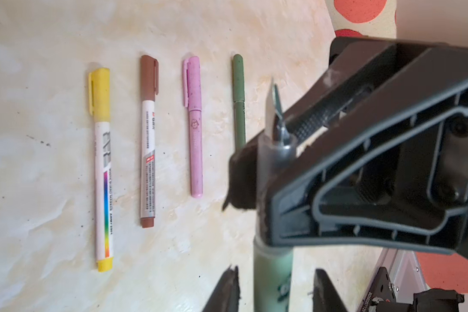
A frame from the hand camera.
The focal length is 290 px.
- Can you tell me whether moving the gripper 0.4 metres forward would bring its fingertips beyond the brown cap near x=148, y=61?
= yes
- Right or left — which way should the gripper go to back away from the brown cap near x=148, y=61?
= right
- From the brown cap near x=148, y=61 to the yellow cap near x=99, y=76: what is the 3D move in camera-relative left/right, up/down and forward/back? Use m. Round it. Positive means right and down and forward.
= -0.02, 0.02, -0.04
